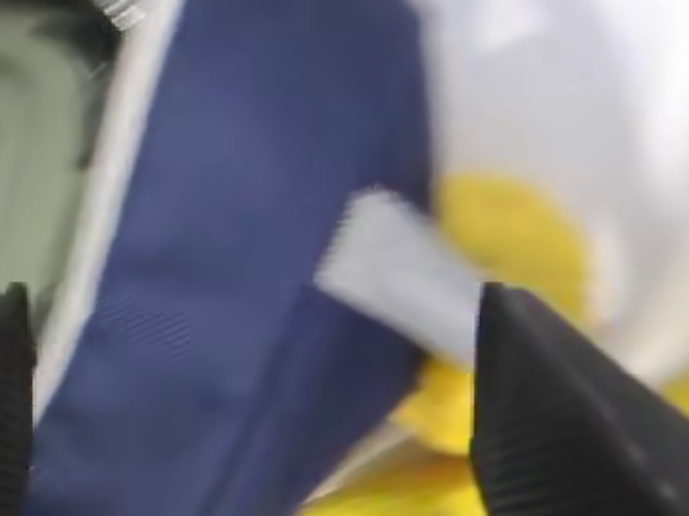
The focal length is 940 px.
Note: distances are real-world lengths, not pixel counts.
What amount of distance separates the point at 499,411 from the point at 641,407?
0.021m

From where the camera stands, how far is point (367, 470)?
291mm

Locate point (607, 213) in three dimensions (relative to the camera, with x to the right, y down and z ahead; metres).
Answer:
(0.069, -0.012, 0.258)

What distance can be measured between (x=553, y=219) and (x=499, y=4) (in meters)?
0.061

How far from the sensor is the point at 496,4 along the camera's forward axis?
25.9 centimetres

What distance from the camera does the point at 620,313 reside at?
26.2cm

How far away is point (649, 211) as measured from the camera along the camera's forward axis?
25.4cm

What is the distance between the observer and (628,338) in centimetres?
26.3

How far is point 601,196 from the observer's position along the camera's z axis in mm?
258

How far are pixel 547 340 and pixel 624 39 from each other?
165mm

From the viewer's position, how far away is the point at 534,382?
102mm

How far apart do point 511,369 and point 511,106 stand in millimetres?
165

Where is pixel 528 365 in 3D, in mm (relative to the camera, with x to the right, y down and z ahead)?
(19, 11, 103)

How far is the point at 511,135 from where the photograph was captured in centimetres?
26.3

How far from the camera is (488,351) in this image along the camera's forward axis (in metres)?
0.115

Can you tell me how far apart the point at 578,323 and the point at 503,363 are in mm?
160

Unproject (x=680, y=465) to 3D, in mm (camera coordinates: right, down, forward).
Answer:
(28, 17, 85)
